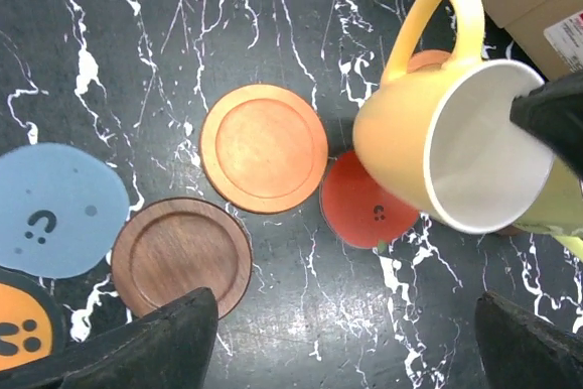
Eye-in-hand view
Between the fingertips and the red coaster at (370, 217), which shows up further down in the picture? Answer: In the picture, the fingertips appear further down.
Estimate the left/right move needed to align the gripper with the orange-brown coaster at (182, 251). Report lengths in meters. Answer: Probably 0.111 m left.
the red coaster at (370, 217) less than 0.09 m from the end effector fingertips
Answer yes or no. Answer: no
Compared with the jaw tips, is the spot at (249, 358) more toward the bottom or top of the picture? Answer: The spot at (249, 358) is nearer the bottom of the picture than the jaw tips.
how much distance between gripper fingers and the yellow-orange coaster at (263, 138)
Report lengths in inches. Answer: It's 7.5 in.
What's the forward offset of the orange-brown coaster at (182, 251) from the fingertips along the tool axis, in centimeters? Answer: Roughly 10.2 cm ahead of the tips.
